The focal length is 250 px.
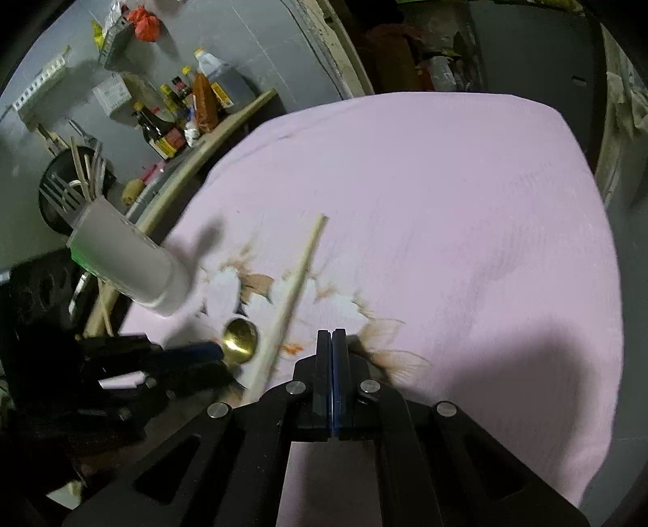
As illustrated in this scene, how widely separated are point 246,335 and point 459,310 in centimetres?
12.2

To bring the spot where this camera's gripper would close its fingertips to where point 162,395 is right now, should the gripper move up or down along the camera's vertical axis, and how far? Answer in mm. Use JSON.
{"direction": "down", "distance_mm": 32}

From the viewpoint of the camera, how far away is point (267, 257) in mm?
178

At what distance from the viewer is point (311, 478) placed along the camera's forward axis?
3.52 inches

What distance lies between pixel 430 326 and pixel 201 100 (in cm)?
78.3

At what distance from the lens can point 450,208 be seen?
0.135 m

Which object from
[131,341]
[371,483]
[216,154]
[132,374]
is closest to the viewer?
[371,483]

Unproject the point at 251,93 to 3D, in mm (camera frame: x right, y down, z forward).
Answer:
(-215, -517, 559)

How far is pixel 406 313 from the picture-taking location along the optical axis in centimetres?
11.8

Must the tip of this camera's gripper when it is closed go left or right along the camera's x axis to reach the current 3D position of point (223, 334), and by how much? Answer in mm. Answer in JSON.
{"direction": "left", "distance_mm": 70}

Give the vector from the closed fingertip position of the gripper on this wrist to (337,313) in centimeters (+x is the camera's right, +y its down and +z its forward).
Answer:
(0.5, -1.5, 0.5)

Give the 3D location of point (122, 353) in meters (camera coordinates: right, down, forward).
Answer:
(-0.140, 0.055, 0.122)

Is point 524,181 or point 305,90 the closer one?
point 524,181

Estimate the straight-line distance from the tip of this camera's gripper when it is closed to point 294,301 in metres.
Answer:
0.035

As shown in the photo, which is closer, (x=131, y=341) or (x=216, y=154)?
(x=131, y=341)

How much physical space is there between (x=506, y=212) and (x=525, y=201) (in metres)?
0.019

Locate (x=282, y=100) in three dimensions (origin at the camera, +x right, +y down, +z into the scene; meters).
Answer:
(-0.132, -0.516, 0.608)

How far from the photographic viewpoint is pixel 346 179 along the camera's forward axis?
0.186 metres

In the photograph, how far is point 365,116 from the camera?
0.749 ft

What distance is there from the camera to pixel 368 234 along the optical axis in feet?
0.498

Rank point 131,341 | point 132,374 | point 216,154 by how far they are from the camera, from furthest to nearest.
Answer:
point 216,154 → point 132,374 → point 131,341

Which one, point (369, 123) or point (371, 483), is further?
point (369, 123)

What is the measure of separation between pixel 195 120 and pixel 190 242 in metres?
0.609

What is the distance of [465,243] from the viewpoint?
121 millimetres

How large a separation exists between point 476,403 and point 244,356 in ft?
0.426

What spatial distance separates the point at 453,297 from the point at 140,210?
94.0 cm

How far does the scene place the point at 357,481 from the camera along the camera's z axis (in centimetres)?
8.3
